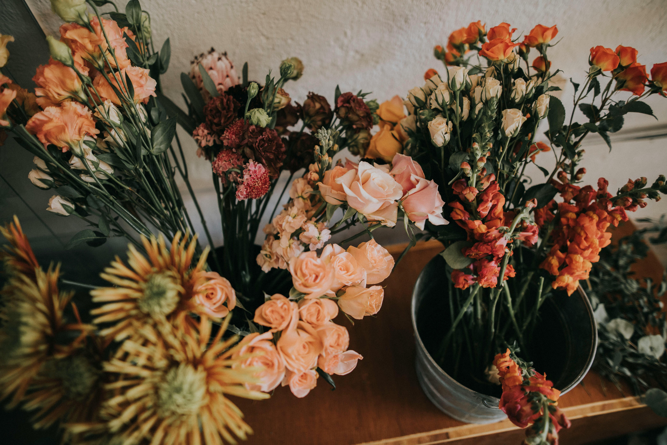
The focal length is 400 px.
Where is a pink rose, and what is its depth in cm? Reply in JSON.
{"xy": [372, 193], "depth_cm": 42.5}
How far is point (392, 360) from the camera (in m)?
0.708
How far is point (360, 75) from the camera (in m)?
0.742
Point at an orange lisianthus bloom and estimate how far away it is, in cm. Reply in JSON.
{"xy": [63, 125], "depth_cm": 38.8}
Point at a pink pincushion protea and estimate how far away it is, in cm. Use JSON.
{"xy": [214, 71], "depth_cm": 53.3}
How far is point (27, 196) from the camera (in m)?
0.551
